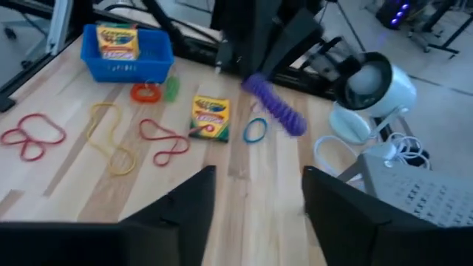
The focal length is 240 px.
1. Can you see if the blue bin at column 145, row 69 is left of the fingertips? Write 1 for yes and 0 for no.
1
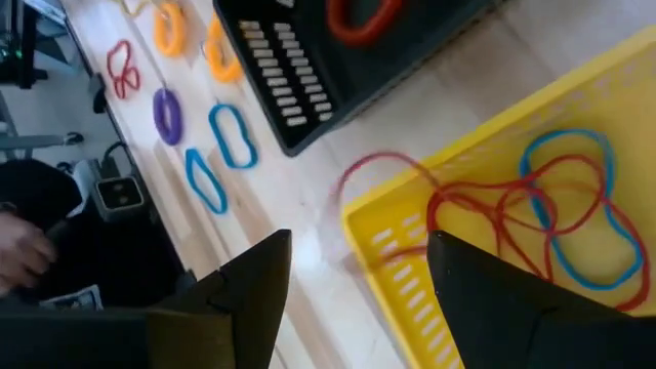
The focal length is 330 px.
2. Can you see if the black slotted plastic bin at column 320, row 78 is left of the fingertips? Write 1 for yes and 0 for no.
1
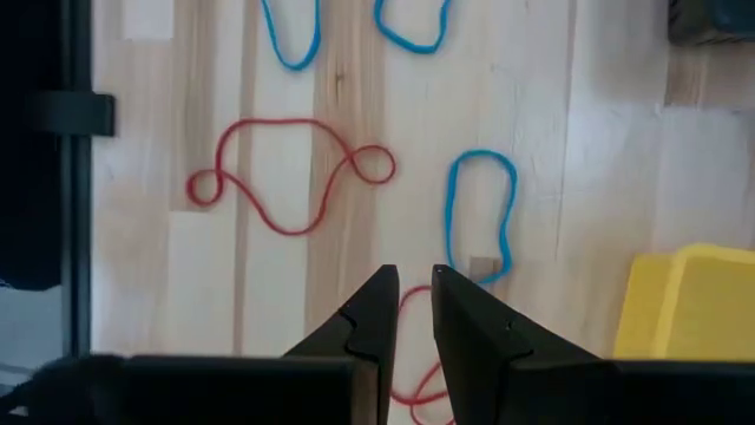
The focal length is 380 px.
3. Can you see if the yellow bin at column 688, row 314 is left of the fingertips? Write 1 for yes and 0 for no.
0
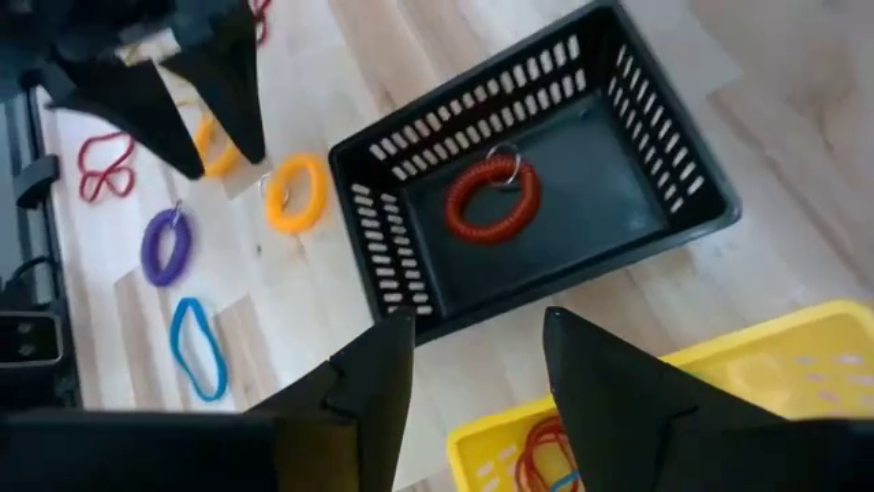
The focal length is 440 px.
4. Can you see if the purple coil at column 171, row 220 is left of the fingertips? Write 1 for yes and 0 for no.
1
